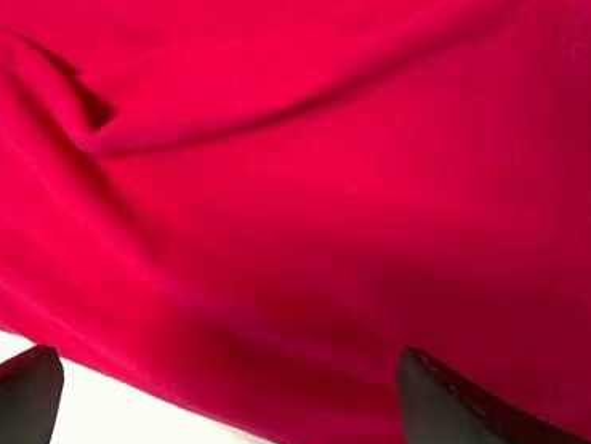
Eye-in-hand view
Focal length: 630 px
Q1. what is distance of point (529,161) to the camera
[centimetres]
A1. About 14 centimetres

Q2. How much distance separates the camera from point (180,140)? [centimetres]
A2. About 18 centimetres

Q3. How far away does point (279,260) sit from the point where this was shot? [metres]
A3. About 0.18 metres

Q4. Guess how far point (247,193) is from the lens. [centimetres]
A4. About 17 centimetres

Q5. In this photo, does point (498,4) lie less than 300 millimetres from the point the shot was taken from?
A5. Yes

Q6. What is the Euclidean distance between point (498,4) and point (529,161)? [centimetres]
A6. About 3 centimetres

